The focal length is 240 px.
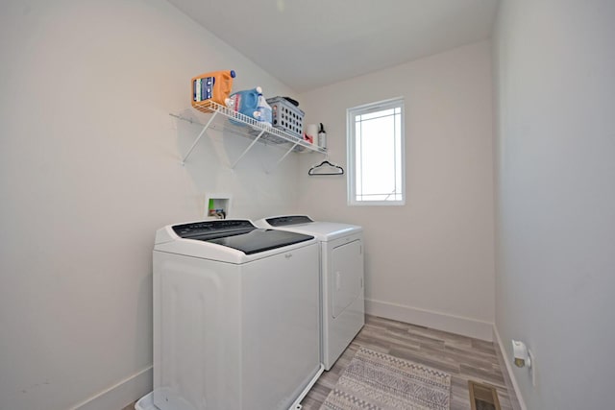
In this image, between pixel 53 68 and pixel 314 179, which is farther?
pixel 314 179

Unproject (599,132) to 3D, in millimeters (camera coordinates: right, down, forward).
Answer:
(721, -178, 589)

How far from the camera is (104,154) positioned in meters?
1.30

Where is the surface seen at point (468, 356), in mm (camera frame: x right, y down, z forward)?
(1205, 1137, 1784)

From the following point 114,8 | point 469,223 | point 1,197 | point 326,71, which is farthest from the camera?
point 326,71

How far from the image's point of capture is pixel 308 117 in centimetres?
289

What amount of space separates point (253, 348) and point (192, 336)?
1.09ft

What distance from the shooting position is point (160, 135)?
155 centimetres

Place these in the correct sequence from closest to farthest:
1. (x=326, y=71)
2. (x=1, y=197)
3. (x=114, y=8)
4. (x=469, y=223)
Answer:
(x=1, y=197) < (x=114, y=8) < (x=469, y=223) < (x=326, y=71)

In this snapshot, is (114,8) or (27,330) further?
(114,8)

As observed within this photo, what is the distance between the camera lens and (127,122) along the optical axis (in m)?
1.39

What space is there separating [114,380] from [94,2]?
207 cm

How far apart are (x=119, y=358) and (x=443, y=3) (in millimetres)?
3004

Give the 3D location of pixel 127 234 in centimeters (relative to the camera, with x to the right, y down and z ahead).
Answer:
(-105, 17, 139)

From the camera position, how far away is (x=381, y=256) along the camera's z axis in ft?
8.02

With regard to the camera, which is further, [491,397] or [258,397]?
[491,397]

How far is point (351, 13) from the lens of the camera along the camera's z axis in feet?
5.55

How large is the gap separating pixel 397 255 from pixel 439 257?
14.5 inches

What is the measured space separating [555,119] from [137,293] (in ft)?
6.99

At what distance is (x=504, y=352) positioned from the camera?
1.58 metres

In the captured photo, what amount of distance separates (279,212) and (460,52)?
2240mm

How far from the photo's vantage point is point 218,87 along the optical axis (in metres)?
1.46

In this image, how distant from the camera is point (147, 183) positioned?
148cm
